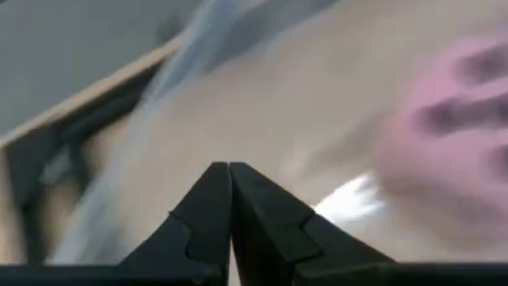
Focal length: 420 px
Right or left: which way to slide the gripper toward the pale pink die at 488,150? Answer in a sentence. Compared with the jaws, the pale pink die at 488,150 is off to the right.
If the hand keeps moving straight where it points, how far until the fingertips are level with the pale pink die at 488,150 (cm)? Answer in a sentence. Measured along the approach axis, the fingertips are short of the pale pink die at 488,150 by 6.7cm.
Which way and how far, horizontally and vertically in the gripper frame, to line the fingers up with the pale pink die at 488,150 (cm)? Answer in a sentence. The sideways and vertical offset from the gripper's axis to the pale pink die at 488,150 is 11.9cm right and 2.4cm down.
